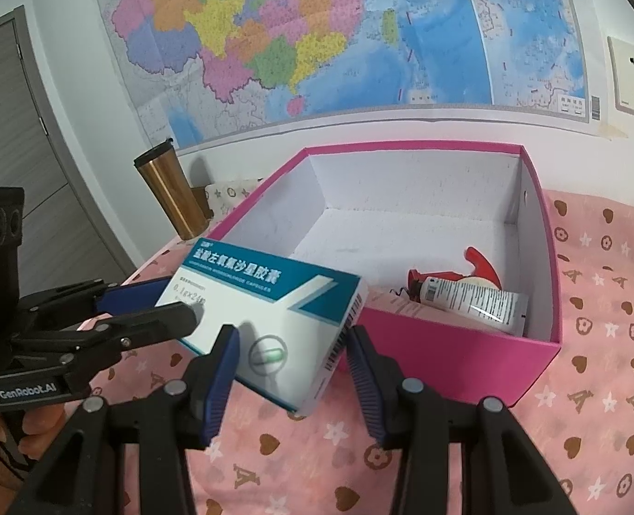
Prompt: If I drew a straight line from the surface at column 307, row 357 to the surface at column 180, row 481, how long would it be (millimeters)?
Response: About 75 millimetres.

Prompt: Going by depth from the camera, is the surface at column 258, row 300 the nearer one relative to the surface at column 408, row 302? Write 1 for yes and 0 for no.
Response: 1

Prompt: Is the surface at column 180, row 481 less than 22 millimetres out from the lens? Write 1 for yes and 0 for no.
Response: 0

Prompt: How far is the surface at column 373, row 337 to the surface at column 408, row 302 (millimeters)?
Response: About 63 millimetres.

Prompt: what is distance between the surface at column 258, row 300 and the surface at column 472, row 162
In millimeters, please.
Response: About 286 millimetres.

